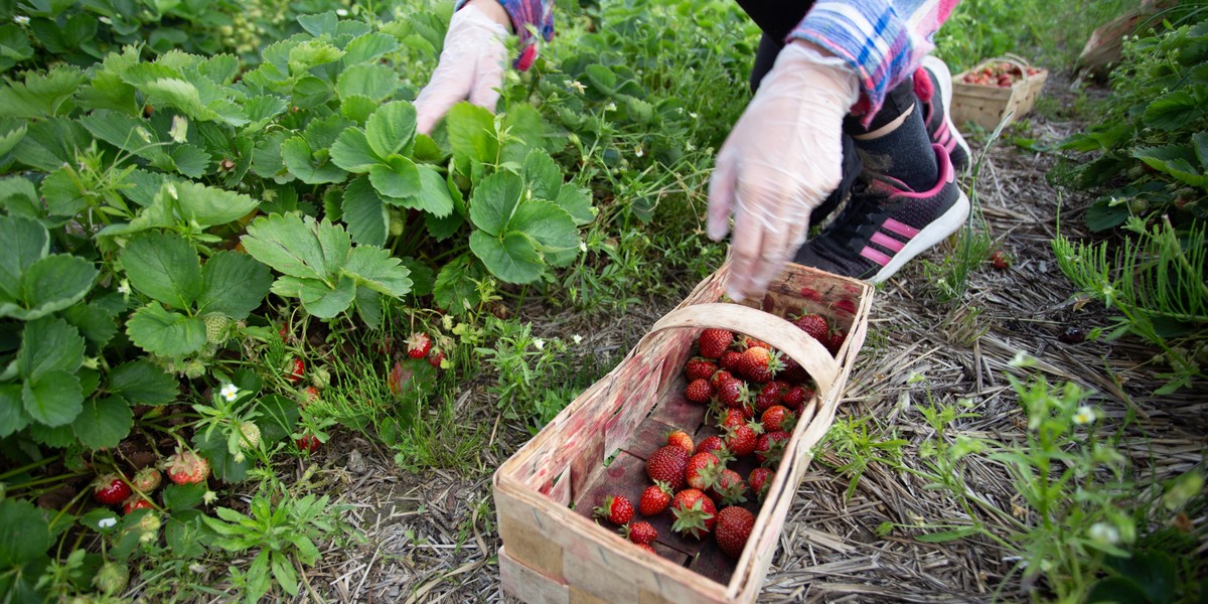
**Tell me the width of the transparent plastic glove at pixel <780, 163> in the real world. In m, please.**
0.096 meters

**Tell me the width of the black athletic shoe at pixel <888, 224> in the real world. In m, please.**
0.107 meters

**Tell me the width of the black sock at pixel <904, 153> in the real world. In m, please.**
0.095 meters

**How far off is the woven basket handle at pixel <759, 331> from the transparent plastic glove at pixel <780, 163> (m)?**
0.135 meters

